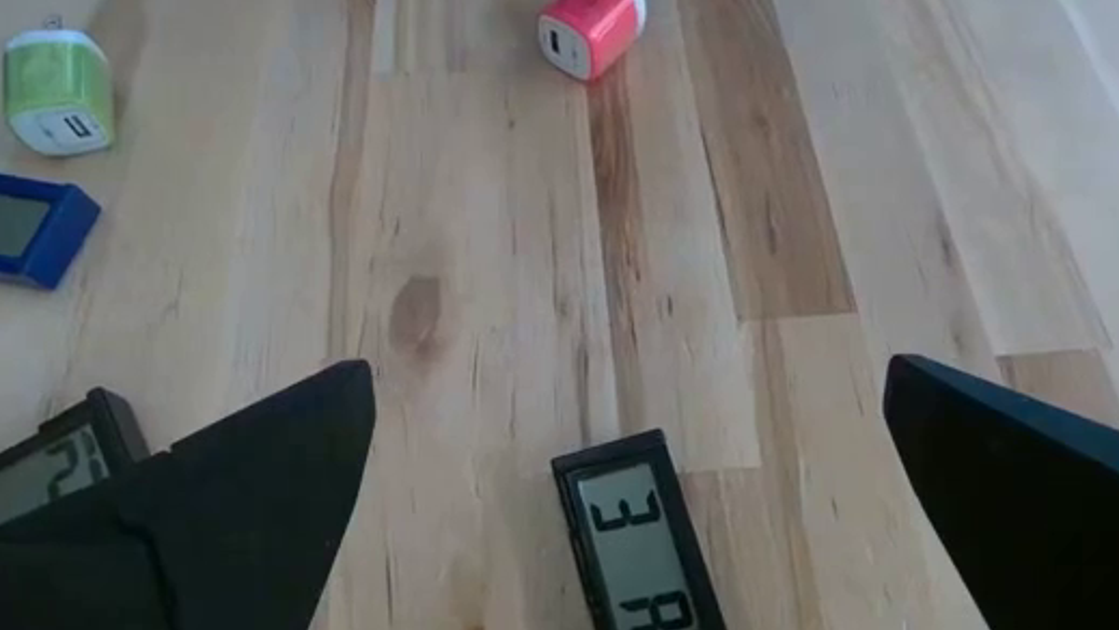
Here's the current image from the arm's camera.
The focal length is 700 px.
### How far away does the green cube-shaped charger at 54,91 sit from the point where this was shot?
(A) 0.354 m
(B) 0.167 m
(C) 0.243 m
C

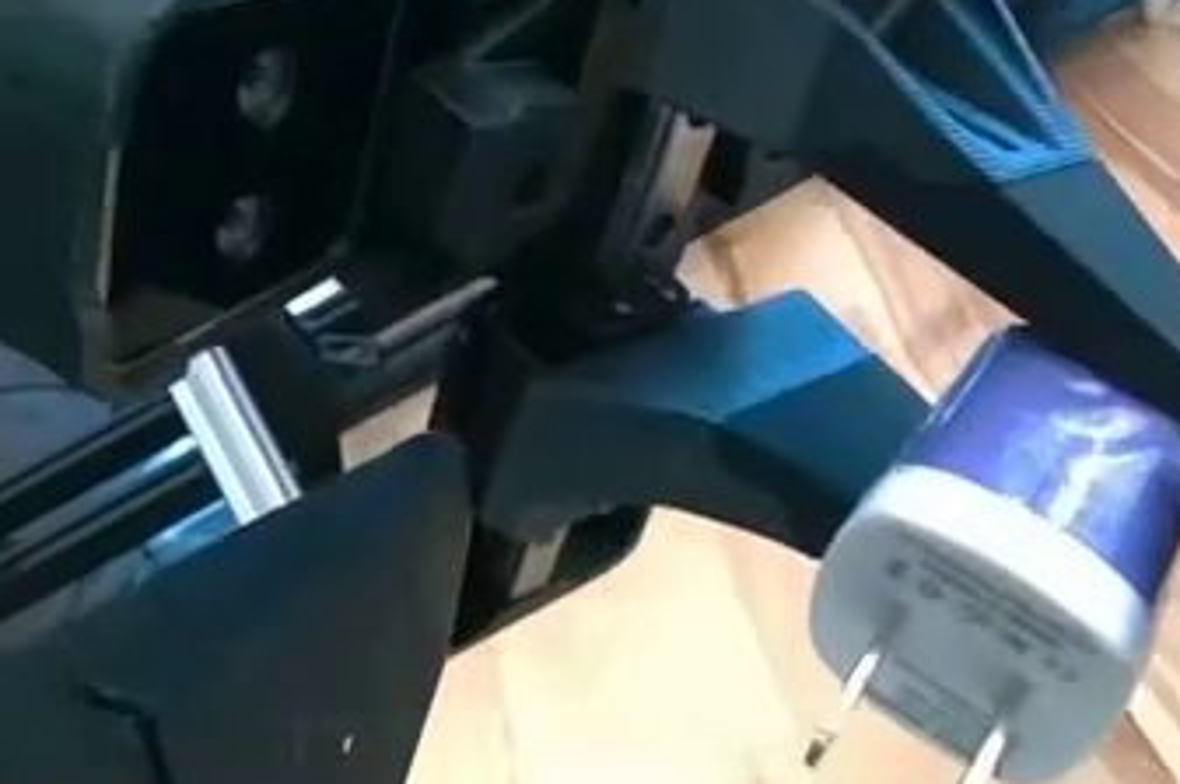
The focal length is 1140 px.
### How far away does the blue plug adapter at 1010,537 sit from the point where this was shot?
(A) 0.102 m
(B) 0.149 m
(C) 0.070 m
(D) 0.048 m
A

